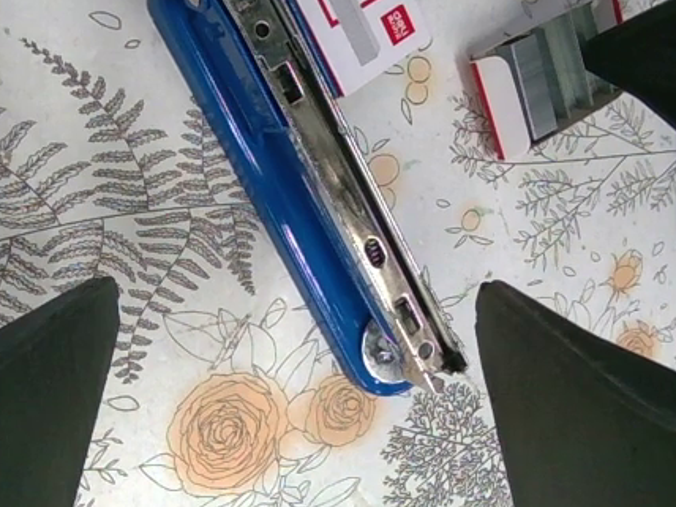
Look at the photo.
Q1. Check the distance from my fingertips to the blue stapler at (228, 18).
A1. Looks like 3 inches.

